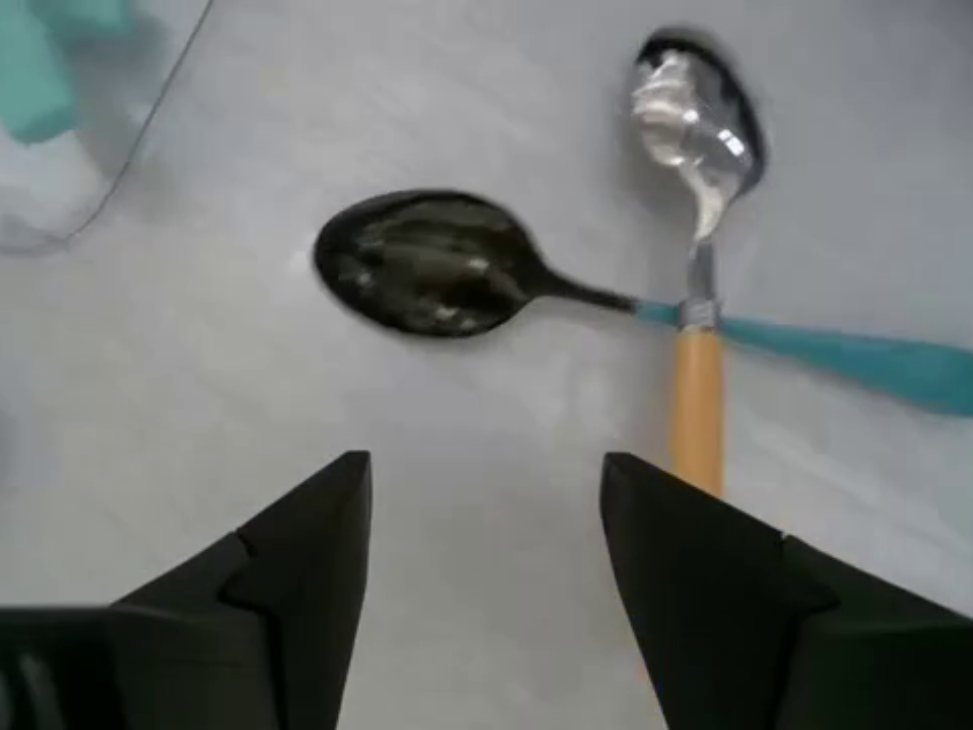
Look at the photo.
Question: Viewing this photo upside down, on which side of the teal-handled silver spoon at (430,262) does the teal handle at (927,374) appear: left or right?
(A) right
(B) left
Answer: (B)

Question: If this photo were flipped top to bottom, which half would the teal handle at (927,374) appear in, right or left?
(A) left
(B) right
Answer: (B)

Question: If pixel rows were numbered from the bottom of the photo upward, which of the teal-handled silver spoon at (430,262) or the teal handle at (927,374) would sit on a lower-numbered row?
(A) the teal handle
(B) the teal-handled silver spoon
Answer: (A)

